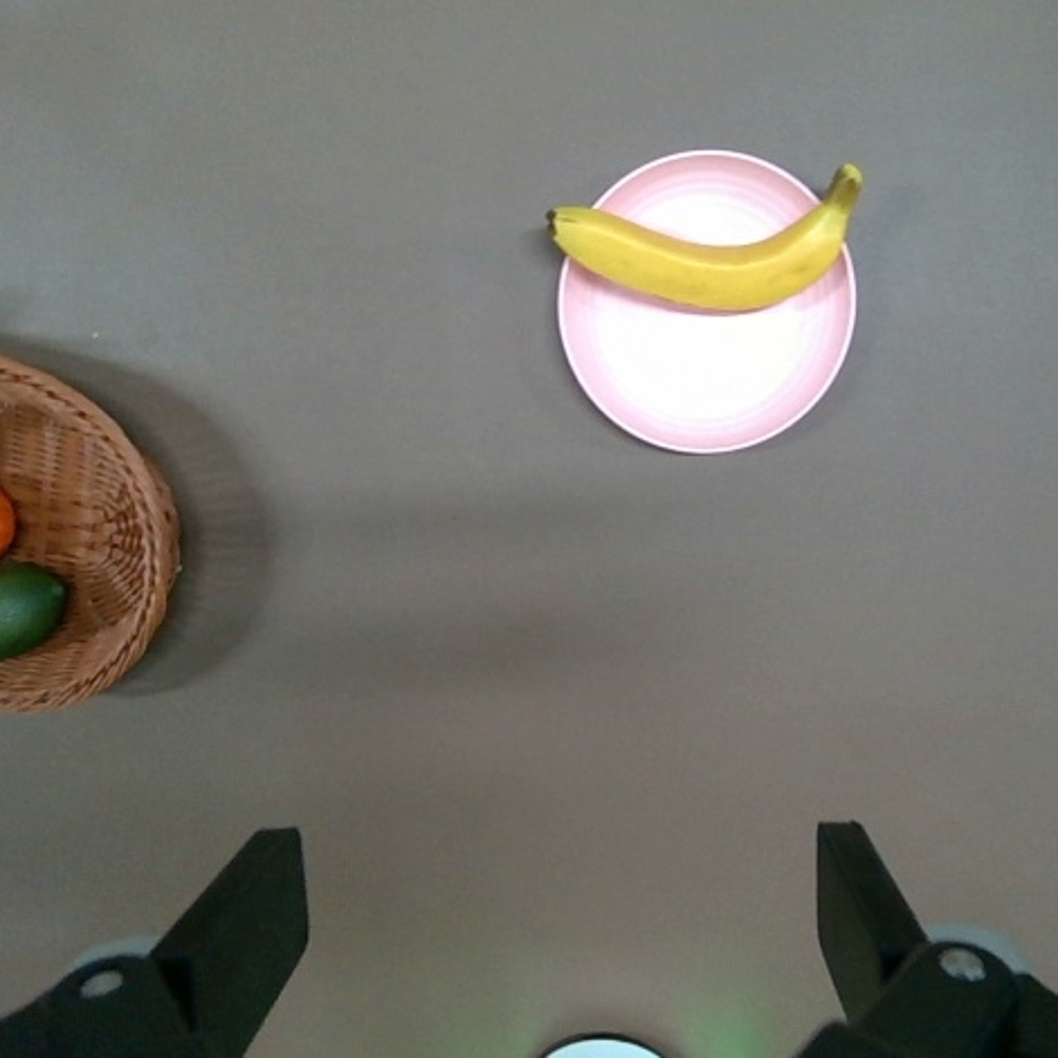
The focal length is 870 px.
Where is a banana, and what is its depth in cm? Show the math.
Position in the image: (650, 261)
Endpoints: (586, 268), (846, 230)
Apparent span = sqrt((846 - 586)**2 + (268 - 230)**2) = 263 px
Actual span ~ 16.5 cm
Distance = focal length * actual span / apparent span = 870 * 16.5 / 263 = 54.6 cm
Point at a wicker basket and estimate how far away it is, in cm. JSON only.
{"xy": [97, 506], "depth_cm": 61.6}
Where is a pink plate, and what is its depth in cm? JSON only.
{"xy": [699, 382], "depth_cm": 59.7}
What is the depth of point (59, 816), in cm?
68.9
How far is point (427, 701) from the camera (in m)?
0.66
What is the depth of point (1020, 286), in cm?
58.7
